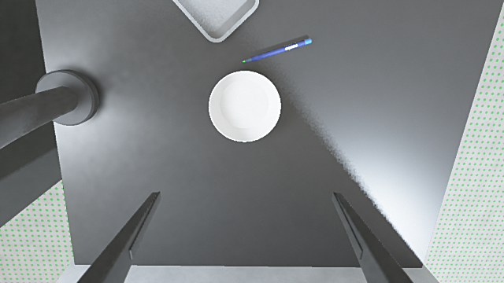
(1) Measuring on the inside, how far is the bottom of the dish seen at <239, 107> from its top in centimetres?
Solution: 2.6 cm
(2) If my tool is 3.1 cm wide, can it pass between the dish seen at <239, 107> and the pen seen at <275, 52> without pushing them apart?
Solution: no
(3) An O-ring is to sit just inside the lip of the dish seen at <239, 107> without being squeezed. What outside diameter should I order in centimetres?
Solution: 11.6 cm
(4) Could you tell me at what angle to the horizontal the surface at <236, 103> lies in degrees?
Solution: 0°
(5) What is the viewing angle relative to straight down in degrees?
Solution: 19°
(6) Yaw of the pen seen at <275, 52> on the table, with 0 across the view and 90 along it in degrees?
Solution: 17°
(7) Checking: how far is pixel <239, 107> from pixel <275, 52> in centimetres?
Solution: 10.9 cm
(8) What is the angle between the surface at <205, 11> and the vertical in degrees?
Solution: 90°
